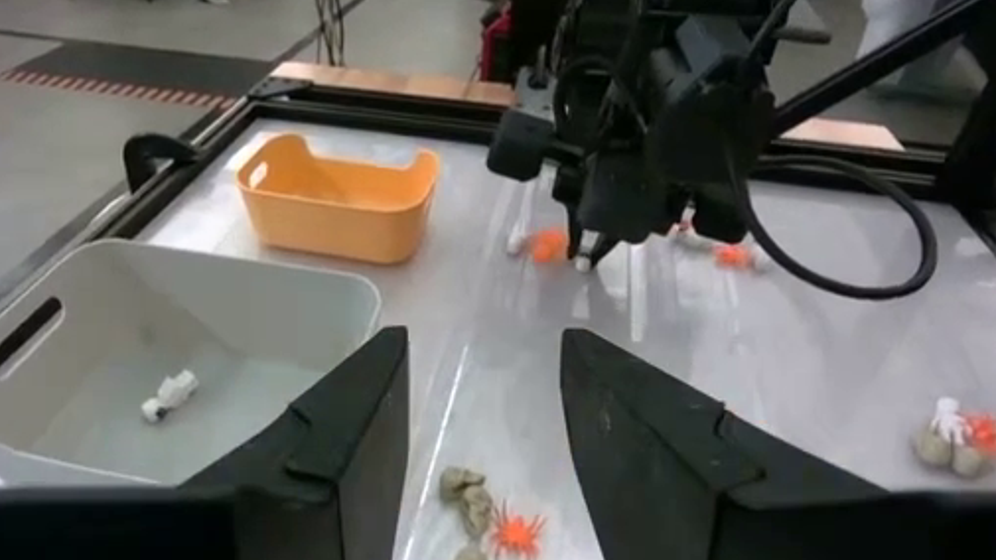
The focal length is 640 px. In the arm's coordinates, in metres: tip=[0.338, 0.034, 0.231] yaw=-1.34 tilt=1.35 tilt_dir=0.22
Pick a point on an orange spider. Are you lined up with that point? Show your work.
Orange spider: at (513, 531)
Spot straight below the gripper: below the picture
Gap right in the picture ≈ 0.041 m
Gap up in the picture ≈ 0.115 m
Picture right, in the arm's axes = (cos(yaw), sin(yaw)) = (cos(-1.34), sin(-1.34)) = (0.229, -0.973)
Picture up, in the arm's axes = (-sin(yaw), cos(yaw)) = (0.973, 0.229)
Move = gap right · picture right + gap up · picture up = 0.041 · (0.229, -0.973) + 0.115 · (0.973, 0.229) = (0.121, -0.014) m
New position = tip + move = (0.338, 0.034) + (0.121, -0.014) = (0.459, 0.020) m
Distance to move = √(0.121² + (-0.014)²) = 0.122 m
Lined up (within 0.02 m)? 0.122 ≥ 0.02, so no
